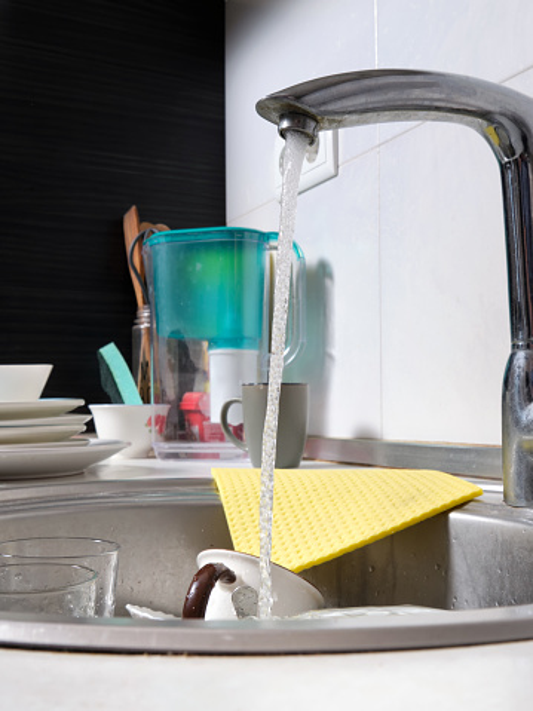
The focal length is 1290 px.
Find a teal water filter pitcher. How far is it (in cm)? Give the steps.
Location: (211, 328)
Edges: (187, 456), (229, 227)
Apparent size = sqrt((229 - 187)^2 + (456 - 227)^2) = 233 px
True size: about 24.2 cm
Depth = focal length * true size / apparent size = 1290 * 24.2 / 233 = 134.0 cm
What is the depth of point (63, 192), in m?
1.563
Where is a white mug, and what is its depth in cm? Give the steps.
Location: (245, 582)
Edges: (190, 584), (321, 595)
Apparent size = sqrt((321 - 190)^2 + (595 - 584)^2) = 131 px
True size: about 9.4 cm
Depth = focal length * true size / apparent size = 1290 * 9.4 / 131 = 92.6 cm
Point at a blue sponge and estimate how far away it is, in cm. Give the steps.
Location: (118, 377)
Edges: (104, 346), (129, 404)
Apparent size = sqrt((129 - 104)^2 + (404 - 346)^2) = 63 px
True size: about 7.0 cm
Depth = focal length * true size / apparent size = 1290 * 7.0 / 63 = 143.3 cm
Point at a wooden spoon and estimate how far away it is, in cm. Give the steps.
Location: (137, 254)
Edges: (131, 207), (140, 306)
Apparent size = sqrt((140 - 131)^2 + (306 - 207)^2) = 99 px
True size: about 12.0 cm
Depth = focal length * true size / apparent size = 1290 * 12.0 / 99 = 156.4 cm
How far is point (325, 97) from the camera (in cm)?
90.4
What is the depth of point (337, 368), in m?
1.316
